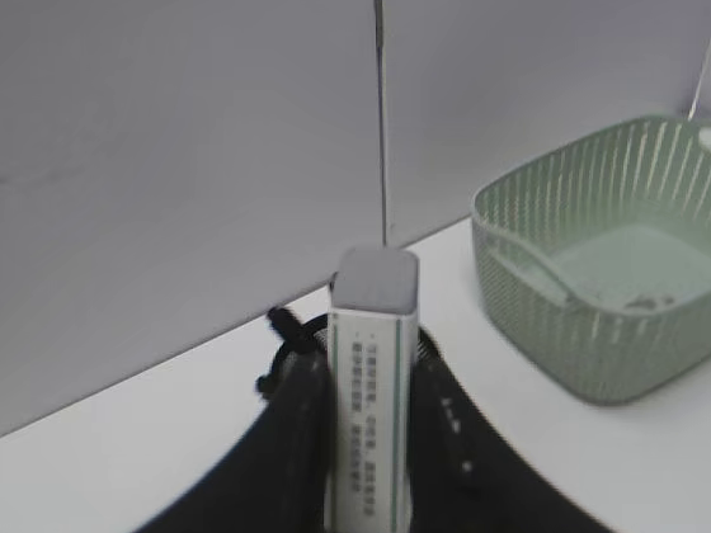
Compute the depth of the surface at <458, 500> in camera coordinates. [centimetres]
Around 7.4 cm.
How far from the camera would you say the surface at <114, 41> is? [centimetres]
Roughly 32.0 cm from the viewpoint.
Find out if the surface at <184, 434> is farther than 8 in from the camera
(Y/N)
Y.
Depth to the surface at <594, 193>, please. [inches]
Estimated at 19.9 in.
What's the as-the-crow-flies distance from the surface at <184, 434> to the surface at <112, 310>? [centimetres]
Straight line: 9.0 cm.
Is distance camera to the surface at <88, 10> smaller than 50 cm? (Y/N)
Y.
